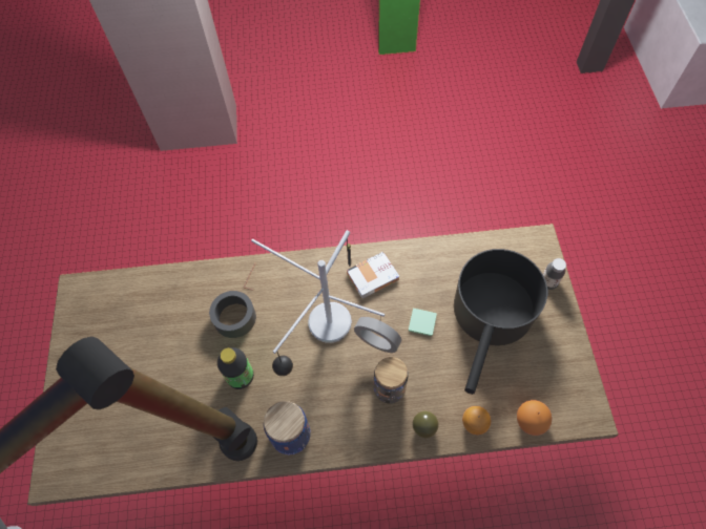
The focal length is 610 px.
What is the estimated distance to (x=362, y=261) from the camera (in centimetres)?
151.2

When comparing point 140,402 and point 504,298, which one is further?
point 504,298

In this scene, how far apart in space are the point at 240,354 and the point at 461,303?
0.50 metres

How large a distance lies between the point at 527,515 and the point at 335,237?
1176mm

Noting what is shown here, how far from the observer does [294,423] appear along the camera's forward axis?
1224 mm

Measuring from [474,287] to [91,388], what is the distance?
997mm

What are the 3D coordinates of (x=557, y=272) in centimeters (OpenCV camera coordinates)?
(48.0, 1.9, 142.2)

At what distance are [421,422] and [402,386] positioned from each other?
0.09 meters

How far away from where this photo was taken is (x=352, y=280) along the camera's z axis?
1.50m

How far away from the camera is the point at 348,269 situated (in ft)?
4.93

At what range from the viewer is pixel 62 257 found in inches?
92.36

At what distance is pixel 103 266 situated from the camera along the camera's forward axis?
7.624 feet

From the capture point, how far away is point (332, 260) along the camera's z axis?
1248 millimetres

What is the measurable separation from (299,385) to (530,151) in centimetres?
162.0

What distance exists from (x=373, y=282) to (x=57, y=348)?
76.6 cm

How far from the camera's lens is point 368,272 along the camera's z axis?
1498 millimetres

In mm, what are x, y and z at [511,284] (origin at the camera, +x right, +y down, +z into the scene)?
(389, 50, 1491)

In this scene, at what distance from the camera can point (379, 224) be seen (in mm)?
2384

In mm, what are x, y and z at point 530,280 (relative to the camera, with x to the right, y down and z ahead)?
(422, 39, 1443)
